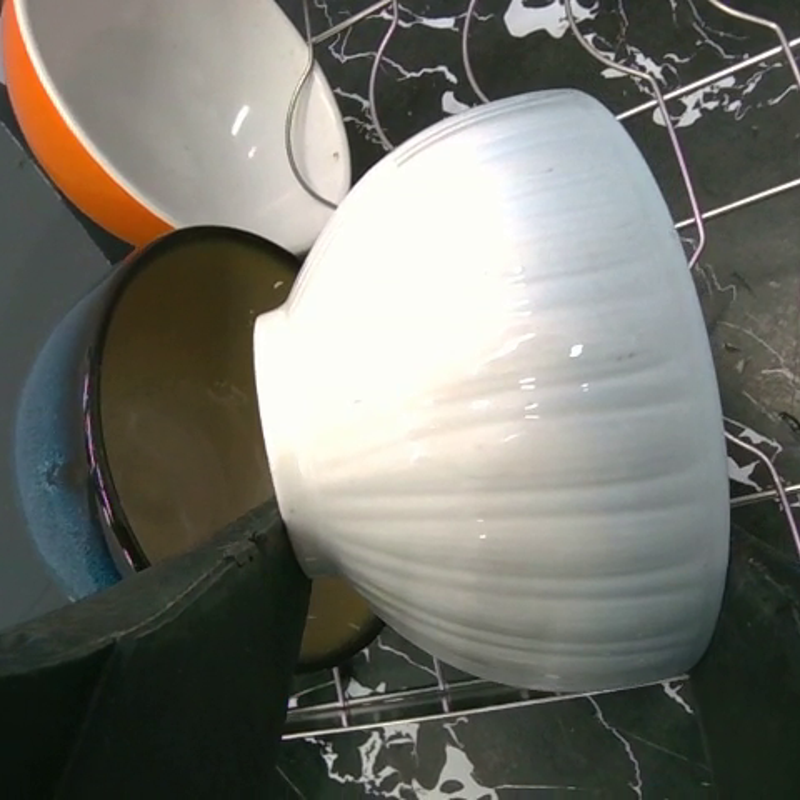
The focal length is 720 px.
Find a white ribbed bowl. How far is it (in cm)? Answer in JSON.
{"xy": [489, 387], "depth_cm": 9.5}
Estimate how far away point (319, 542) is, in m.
0.118
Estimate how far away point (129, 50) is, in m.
0.242
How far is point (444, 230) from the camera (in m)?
0.099
